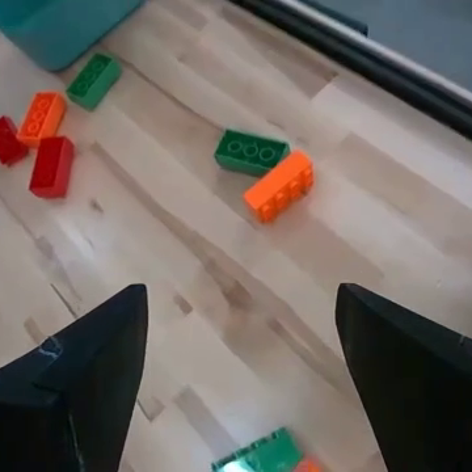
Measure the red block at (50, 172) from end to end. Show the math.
Physical span ≈ 6.8 cm
Edges: (46, 197), (58, 136)
Apparent span = √((58 − 46)² + (197 − 136)²) = 62 px
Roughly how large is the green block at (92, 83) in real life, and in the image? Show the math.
Physical span ≈ 6.6 cm
Edges: (78, 102), (113, 58)
Apparent span = √((113 − 78)² + (102 − 58)²) = 56 px
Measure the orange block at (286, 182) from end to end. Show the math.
Physical span ≈ 6.5 cm
Edges: (253, 211), (311, 162)
Apparent span = √((311 − 253)² + (211 − 162)²) = 76 px
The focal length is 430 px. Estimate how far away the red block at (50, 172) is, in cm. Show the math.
Distance from the camera = focal length × physical span / apparent span = 430 × 6.8 / 62 = 47.2 cm
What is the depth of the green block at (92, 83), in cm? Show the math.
Distance from the camera = focal length × physical span / apparent span = 430 × 6.6 / 56 = 50.7 cm
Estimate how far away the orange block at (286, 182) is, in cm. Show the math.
Distance from the camera = focal length × physical span / apparent span = 430 × 6.5 / 76 = 36.8 cm
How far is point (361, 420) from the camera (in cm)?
30.9
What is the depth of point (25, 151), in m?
0.486
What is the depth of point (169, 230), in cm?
40.8
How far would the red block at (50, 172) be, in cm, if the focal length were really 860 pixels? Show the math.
Distance from the camera = focal length × physical span / apparent span = 860 × 6.8 / 62 = 94.3 cm
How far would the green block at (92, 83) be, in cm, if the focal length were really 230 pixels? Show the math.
Distance from the camera = focal length × physical span / apparent span = 230 × 6.6 / 56 = 27.1 cm
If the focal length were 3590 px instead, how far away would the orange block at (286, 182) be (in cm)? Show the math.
Distance from the camera = focal length × physical span / apparent span = 3590 × 6.5 / 76 = 307.0 cm
